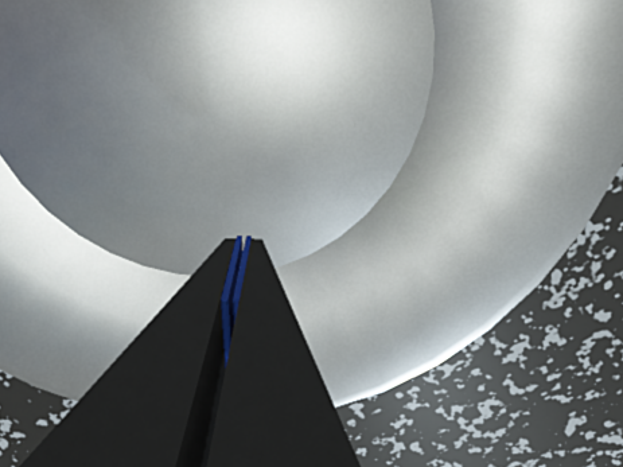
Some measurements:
Depth reading at the plate at pixel [244, 98]? -> 113 mm
please estimate depth for the spot at [326, 226] -> 131 mm
In the actual world, the spot at [608, 207] is how far from the plate at pixel [244, 98]? -> 115 mm
Seen from the camera, which is farther off, the spot at [511, 96] or the spot at [608, 207]? -> The spot at [608, 207]
Report the depth value at the spot at [143, 15]. -> 102 mm
Estimate the camera's range to the spot at [10, 294]. -> 127 mm
How far does the camera sit from the spot at [587, 390]? -> 171 mm
